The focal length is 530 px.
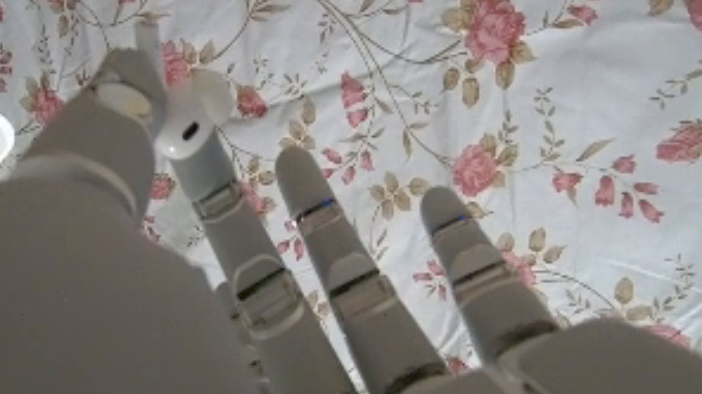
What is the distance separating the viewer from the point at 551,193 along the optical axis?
0.600 m

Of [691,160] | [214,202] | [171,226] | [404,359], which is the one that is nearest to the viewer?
[404,359]

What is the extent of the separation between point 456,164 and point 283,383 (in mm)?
513

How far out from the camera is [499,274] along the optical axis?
14.4 centimetres

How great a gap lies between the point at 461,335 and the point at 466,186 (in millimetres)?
163

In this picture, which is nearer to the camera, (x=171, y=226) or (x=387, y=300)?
(x=387, y=300)

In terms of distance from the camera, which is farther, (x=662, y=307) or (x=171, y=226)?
(x=171, y=226)

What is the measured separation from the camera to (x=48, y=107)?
718mm

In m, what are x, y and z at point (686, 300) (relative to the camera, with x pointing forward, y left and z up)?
(0.587, -0.332, -0.101)

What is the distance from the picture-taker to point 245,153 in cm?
66.8

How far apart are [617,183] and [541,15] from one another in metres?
0.172

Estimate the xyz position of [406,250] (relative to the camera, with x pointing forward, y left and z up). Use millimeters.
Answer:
(643, -62, -61)

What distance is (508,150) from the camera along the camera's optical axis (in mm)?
601

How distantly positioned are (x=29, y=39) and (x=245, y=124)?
13.38 inches

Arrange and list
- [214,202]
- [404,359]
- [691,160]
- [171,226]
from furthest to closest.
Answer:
[171,226] → [691,160] → [214,202] → [404,359]

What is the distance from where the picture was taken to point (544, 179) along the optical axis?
599 mm

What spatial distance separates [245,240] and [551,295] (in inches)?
21.28

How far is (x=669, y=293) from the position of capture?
590 millimetres

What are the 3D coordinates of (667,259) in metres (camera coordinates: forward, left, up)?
(0.586, -0.311, -0.063)

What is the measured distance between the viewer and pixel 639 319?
600 mm

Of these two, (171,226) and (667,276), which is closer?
(667,276)

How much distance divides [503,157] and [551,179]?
5.1 cm

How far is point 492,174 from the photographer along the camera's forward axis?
60.7cm
